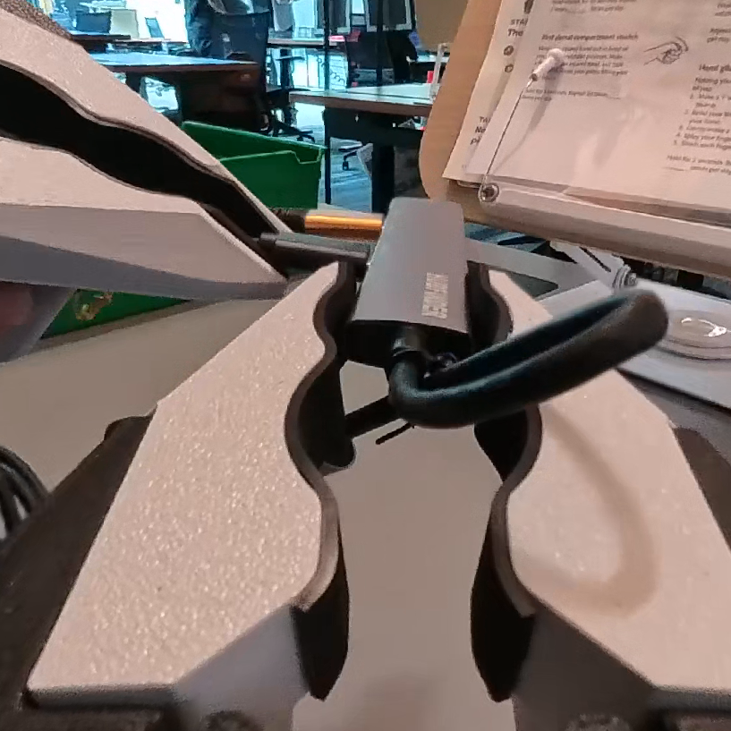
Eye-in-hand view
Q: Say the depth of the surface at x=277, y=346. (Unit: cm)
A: 10.9 centimetres
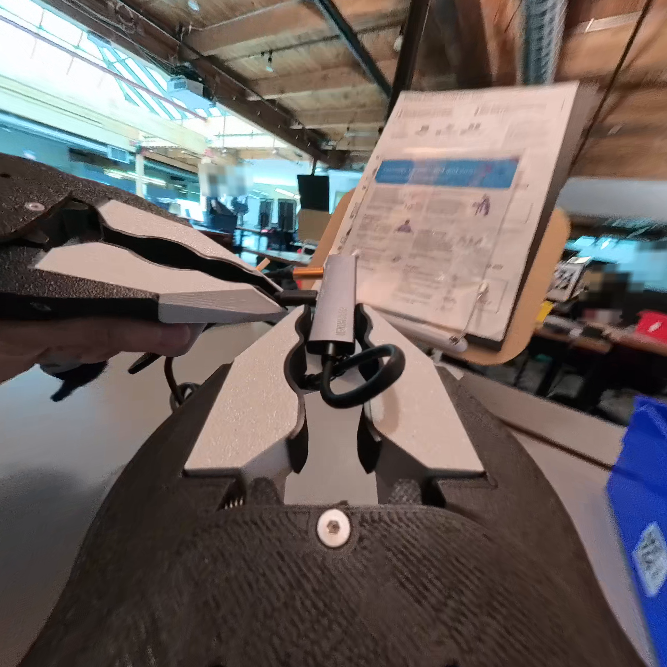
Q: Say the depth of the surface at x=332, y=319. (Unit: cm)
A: 13.3 centimetres
